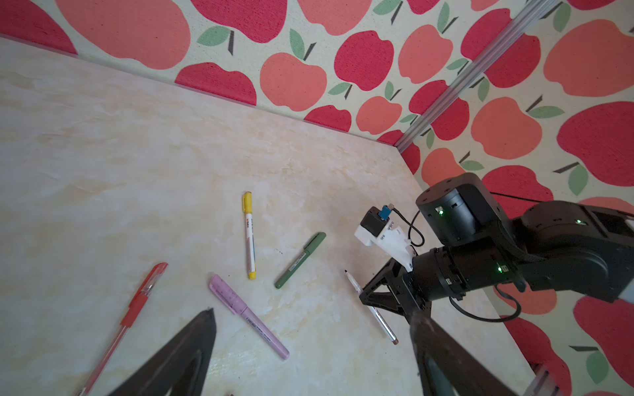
Sliding a ruler held flat across the picture from its top edge downward, which of the lilac pen at [221, 289] or the yellow pen at [247, 209] does the ruler reach first? Return JSON.

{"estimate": "the yellow pen"}

Turn this picture through a full turn: is the lilac pen at [221, 289] then on the left or right of it? Return JSON.

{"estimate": "left"}

If the image were flipped top-to-bottom, would the yellow pen at [247, 209] lie to the right or left of the white pen at [357, 287]? Return JSON.

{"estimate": "left"}

From the camera's view, can you rule out the white pen at [357, 287] being to the right of the yellow pen at [247, 209]? Return JSON.

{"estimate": "no"}

If the green pen at [320, 235] and the lilac pen at [221, 289] were both pushed leftward across the camera's view, which of the lilac pen at [221, 289] or the green pen at [320, 235] would be in the lead? Return JSON.

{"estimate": "the lilac pen"}

